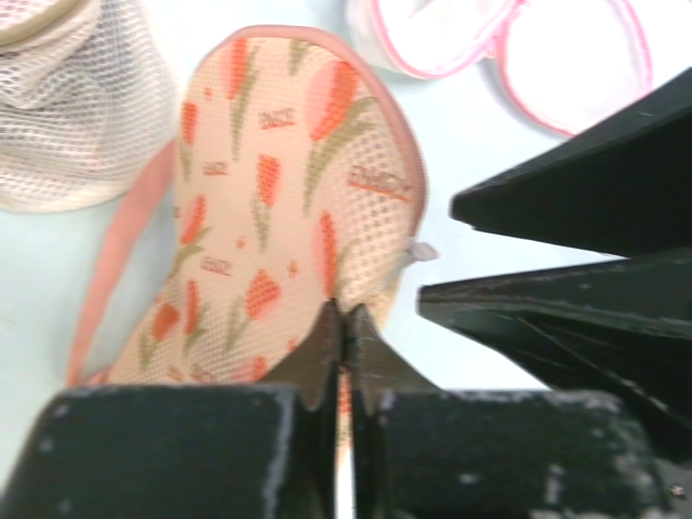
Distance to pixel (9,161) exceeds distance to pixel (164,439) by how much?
8.4in.
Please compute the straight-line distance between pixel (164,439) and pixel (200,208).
7.9in.
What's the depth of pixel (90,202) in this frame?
10.7in.
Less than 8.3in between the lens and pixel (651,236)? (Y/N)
Y.
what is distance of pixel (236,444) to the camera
1.3in.
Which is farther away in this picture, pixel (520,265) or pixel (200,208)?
Pixel (520,265).
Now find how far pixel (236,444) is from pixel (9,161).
11.7in.
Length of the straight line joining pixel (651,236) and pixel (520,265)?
9.4in.
